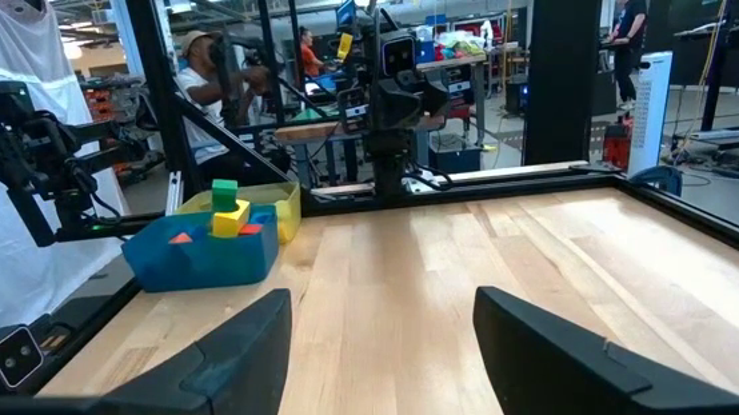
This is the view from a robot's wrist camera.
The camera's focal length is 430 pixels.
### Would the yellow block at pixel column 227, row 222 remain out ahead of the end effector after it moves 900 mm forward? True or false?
false

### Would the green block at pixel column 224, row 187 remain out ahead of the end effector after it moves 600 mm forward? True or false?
false

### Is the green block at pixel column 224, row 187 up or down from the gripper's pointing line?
down

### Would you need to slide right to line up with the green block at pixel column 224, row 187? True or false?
false

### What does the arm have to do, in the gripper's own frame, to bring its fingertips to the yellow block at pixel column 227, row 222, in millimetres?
left: 137; down: 100; forward: 383

